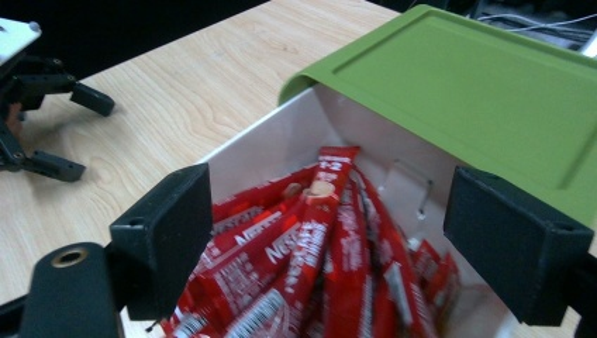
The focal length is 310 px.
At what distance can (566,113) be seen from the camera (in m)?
0.147

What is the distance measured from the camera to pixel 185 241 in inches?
3.04

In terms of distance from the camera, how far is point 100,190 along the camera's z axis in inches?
11.18

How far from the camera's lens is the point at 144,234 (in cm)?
6.1

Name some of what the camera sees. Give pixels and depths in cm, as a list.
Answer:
- white box (282, 144): 18.6 cm
- red snack packets (335, 254): 14.9 cm
- green lid (465, 90): 16.1 cm

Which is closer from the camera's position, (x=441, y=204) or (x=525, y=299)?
(x=525, y=299)

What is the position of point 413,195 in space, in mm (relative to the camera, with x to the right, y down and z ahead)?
(75, 17, 198)

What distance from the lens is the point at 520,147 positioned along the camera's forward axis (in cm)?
13.3

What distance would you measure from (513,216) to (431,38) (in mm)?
163

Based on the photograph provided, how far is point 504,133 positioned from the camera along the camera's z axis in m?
0.139

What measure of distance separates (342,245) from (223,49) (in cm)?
37.8

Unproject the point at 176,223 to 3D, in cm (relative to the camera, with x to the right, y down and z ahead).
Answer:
(-2.9, 1.3, 7.3)

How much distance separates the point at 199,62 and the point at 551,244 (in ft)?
1.427

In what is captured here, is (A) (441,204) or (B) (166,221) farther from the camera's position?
(A) (441,204)

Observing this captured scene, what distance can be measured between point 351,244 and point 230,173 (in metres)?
0.073

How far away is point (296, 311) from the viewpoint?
124mm

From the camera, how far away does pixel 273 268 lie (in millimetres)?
147

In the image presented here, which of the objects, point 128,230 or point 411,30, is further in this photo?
point 411,30
